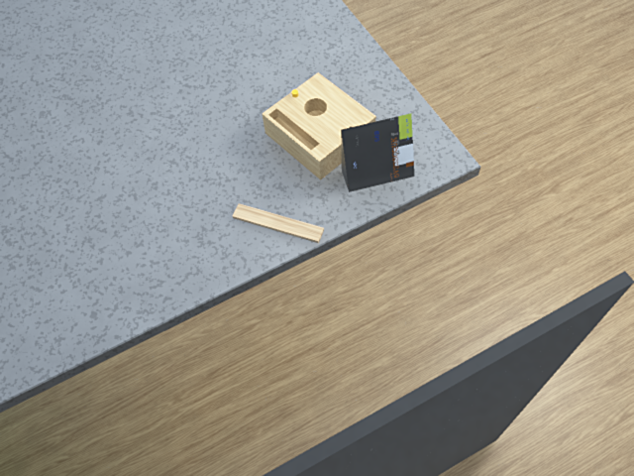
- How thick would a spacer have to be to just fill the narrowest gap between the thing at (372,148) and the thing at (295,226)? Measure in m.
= 0.087
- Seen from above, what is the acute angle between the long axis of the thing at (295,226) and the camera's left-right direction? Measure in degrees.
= 20
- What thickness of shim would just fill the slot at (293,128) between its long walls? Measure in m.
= 0.021
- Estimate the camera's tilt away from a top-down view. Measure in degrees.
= 30
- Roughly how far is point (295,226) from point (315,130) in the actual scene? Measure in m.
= 0.176
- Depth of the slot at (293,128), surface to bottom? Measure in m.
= 0.024
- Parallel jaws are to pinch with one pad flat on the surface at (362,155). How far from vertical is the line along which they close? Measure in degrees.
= 67
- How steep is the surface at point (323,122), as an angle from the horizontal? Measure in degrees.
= 0
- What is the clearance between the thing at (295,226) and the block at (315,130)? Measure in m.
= 0.095
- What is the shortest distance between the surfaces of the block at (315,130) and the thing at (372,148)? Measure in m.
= 0.012
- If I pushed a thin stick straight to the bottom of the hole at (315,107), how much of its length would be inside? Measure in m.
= 0.033
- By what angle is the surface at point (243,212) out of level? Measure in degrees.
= 1
